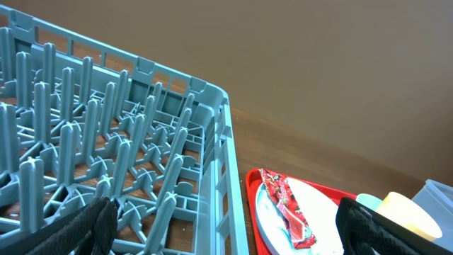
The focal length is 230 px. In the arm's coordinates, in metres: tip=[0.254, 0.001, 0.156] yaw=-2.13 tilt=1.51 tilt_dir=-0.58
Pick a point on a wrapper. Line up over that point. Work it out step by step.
Wrapper: at (287, 208)
Spot straight below the gripper: below the image
Offset right in the image ~ 0.153 m
Offset up in the image ~ 0.163 m
Image right, in the arm's axes = (cos(yaw), sin(yaw)) = (cos(-2.13), sin(-2.13)) = (-0.531, -0.848)
Image up, in the arm's axes = (-sin(yaw), cos(yaw)) = (0.848, -0.531)
Move = offset right * image right + offset up * image up = 0.153 * (-0.531, -0.848) + 0.163 * (0.848, -0.531) = (0.057, -0.216) m
New position = tip + move = (0.254, 0.001) + (0.057, -0.216) = (0.311, -0.215) m
Distance to move = sqrt(0.057**2 + (-0.216)**2) = 0.223 m
Lined up before the move (within 0.02 m)? 0.223 >= 0.02, so no
